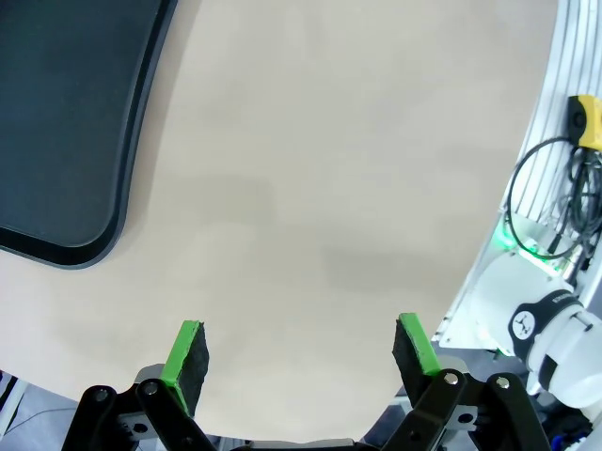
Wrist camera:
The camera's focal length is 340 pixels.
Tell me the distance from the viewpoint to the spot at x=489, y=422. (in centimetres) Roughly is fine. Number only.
8
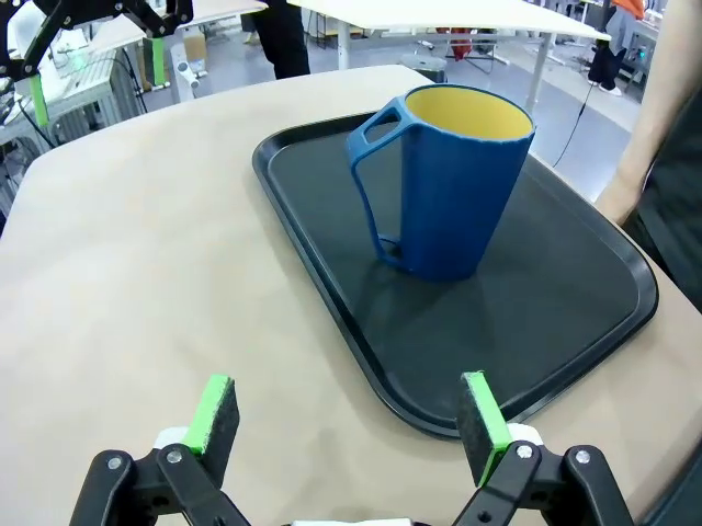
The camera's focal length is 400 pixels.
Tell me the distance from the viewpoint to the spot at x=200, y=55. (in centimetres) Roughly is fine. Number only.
274
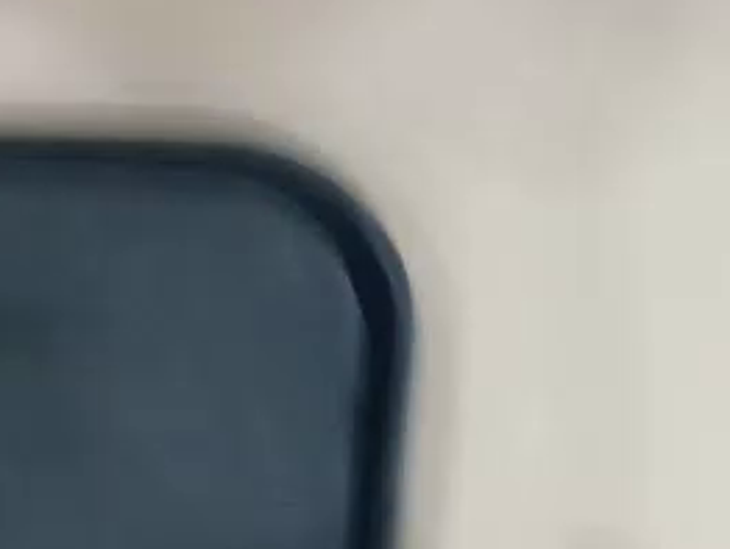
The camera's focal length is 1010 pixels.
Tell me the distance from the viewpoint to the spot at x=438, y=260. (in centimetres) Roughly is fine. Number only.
27
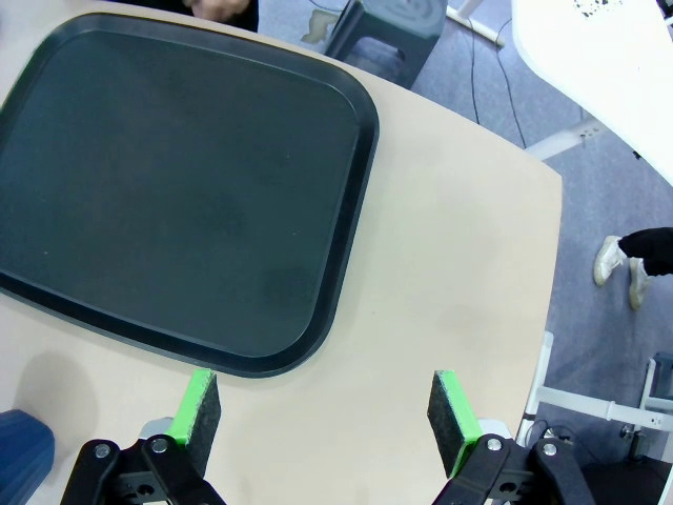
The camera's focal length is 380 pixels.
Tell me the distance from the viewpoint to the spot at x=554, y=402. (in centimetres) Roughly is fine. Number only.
117
